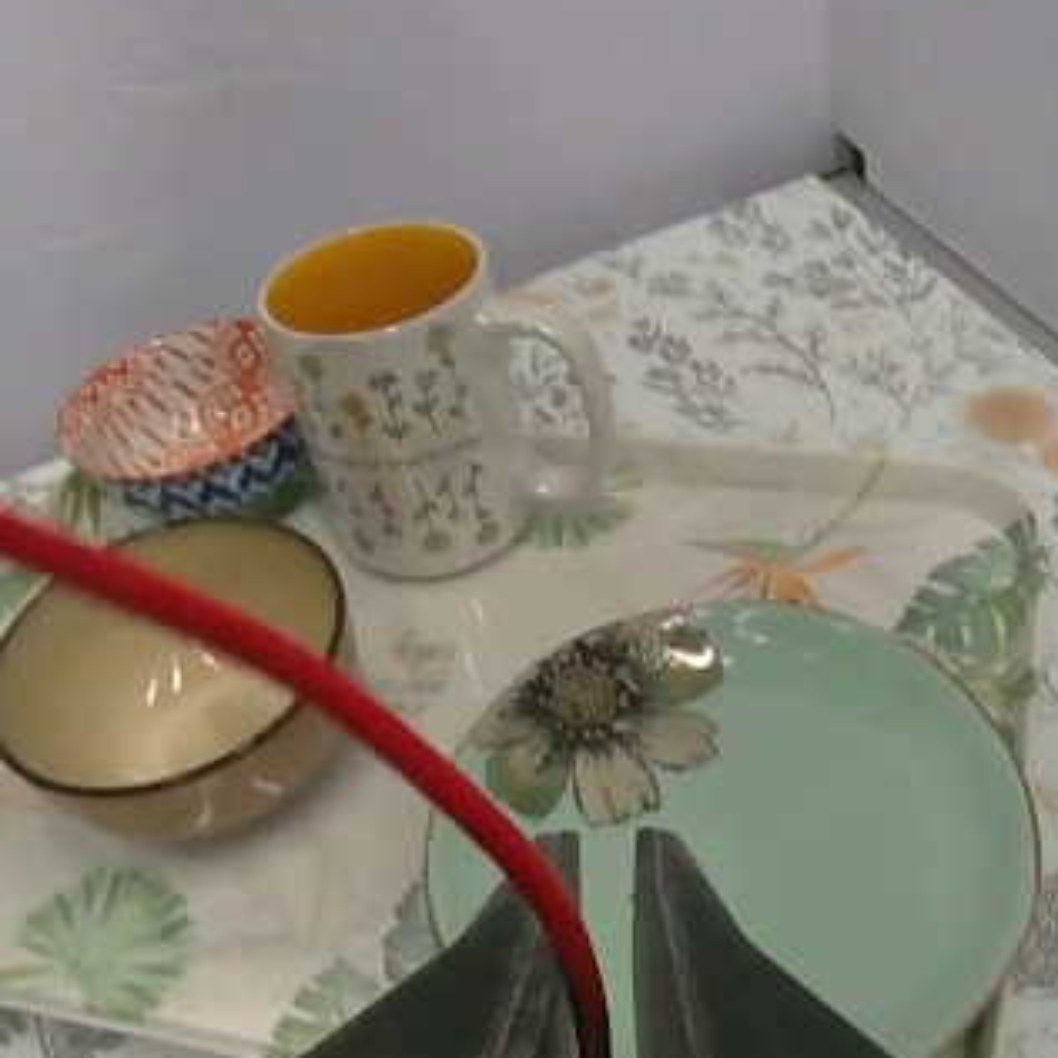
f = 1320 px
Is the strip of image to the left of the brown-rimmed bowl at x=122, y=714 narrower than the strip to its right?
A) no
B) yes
B
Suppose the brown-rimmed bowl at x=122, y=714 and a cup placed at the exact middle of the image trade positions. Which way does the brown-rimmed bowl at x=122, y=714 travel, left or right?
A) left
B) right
B
